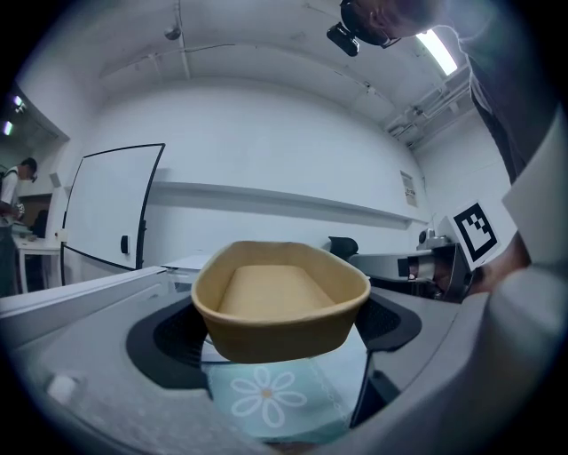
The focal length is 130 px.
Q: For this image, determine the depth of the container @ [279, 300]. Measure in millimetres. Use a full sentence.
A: In camera coordinates, the container @ [279, 300] has a depth of 142 millimetres.
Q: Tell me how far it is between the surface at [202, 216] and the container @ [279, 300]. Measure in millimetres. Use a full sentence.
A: The distance of the surface at [202, 216] from the container @ [279, 300] is about 1107 millimetres.
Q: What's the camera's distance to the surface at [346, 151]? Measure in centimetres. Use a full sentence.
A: The distance from the camera to the surface at [346, 151] is 135.9 centimetres.
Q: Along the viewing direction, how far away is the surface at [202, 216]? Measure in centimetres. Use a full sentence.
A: Seen from the camera, the surface at [202, 216] lies at a depth of 101.3 centimetres.
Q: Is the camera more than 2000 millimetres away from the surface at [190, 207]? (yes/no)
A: No.
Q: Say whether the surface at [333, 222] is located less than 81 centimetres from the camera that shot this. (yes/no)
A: No.
